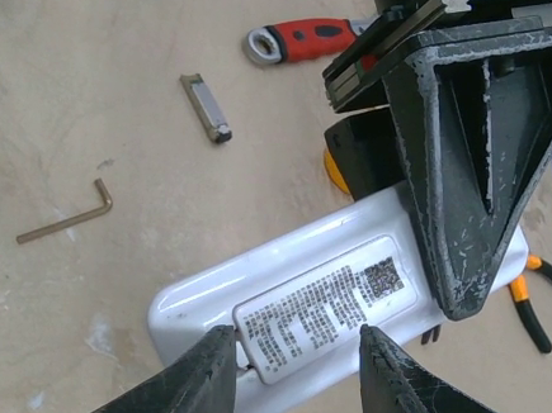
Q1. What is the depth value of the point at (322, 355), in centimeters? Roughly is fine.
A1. Close to 16cm.

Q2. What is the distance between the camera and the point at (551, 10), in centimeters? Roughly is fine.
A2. Looks like 18cm.

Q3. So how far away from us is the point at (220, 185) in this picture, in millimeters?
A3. That's 404mm.

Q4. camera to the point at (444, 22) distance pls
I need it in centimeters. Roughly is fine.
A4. Looks like 16cm.

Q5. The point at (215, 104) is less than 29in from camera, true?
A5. yes

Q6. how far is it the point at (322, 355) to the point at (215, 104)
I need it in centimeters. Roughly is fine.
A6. Roughly 29cm in a straight line.

